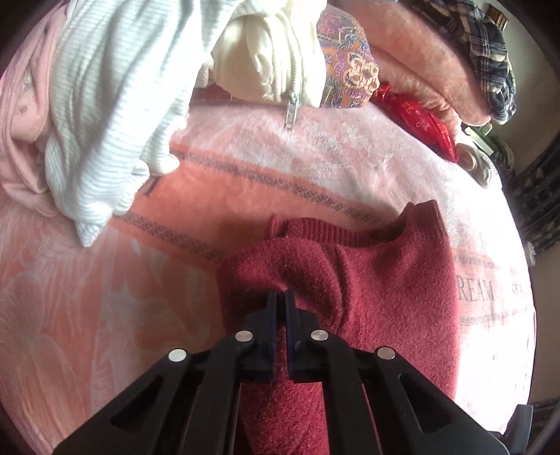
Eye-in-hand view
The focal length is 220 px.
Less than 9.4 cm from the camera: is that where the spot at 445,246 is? No.
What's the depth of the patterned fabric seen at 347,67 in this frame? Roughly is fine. It's 21 cm away.
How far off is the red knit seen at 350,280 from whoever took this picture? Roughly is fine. 14 cm or so.
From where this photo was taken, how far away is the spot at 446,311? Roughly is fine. That's 14 cm.
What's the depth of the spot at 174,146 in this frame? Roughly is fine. That's 24 cm.
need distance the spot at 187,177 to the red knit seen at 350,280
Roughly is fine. 20 cm or so.
